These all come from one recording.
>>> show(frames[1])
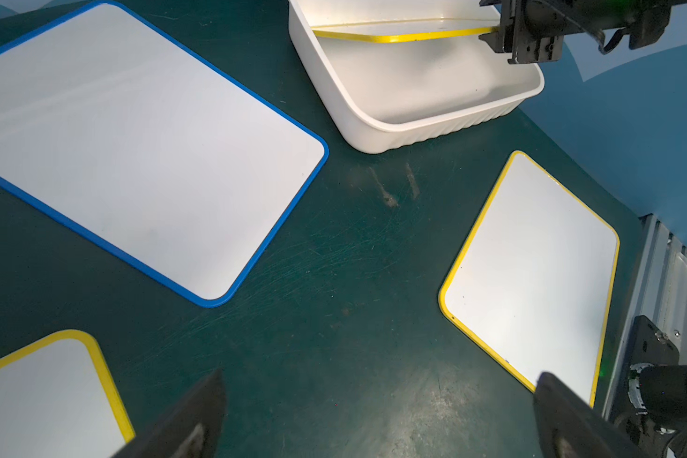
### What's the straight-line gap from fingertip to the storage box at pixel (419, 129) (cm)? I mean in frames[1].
The fingertips are 29.7 centimetres from the storage box at pixel (419, 129).

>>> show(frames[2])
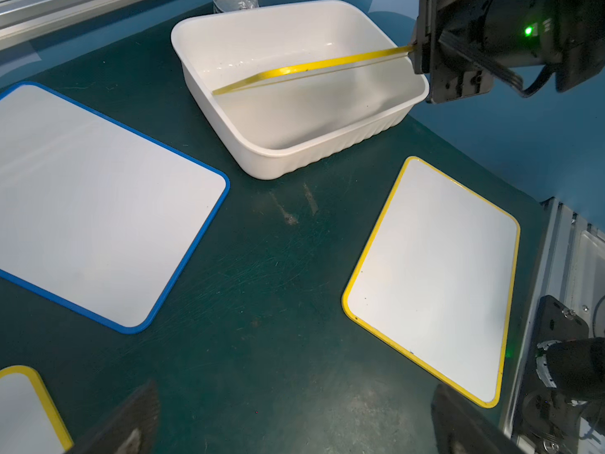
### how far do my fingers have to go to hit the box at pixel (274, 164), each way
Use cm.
It needs 2.2 centimetres left, 0.0 centimetres up and 26.8 centimetres forward.

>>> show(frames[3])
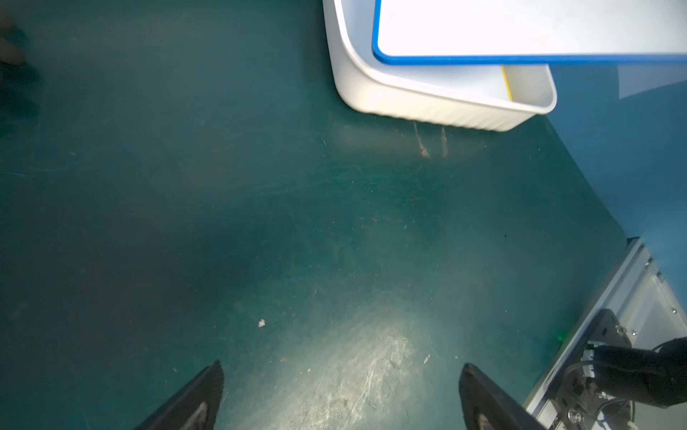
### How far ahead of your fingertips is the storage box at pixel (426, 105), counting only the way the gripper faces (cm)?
Looks like 28.3 centimetres.

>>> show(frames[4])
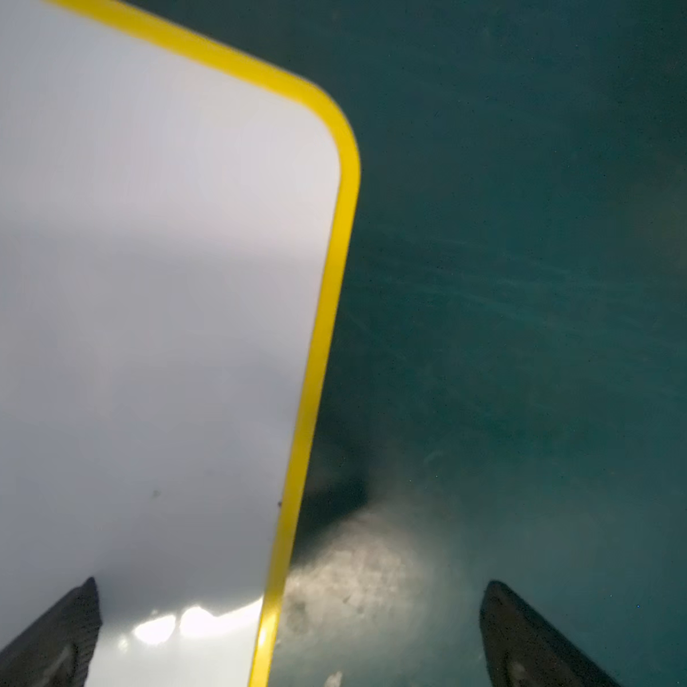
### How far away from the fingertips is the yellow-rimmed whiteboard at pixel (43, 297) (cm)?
roughly 8.8 centimetres

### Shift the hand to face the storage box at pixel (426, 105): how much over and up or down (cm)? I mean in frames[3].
Roughly 11.4 centimetres right and 8.2 centimetres up.

